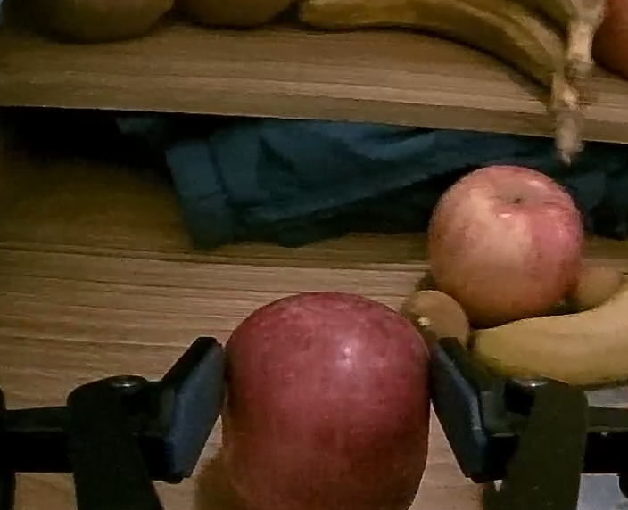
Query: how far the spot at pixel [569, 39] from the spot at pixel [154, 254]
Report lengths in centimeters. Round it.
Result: 20 cm
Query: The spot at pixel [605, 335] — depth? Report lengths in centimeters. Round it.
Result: 22 cm
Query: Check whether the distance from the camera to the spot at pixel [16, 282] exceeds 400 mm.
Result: no
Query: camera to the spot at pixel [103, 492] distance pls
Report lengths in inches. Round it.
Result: 3 in
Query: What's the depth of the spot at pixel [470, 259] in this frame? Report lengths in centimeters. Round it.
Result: 24 cm
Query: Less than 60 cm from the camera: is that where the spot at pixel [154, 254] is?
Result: yes
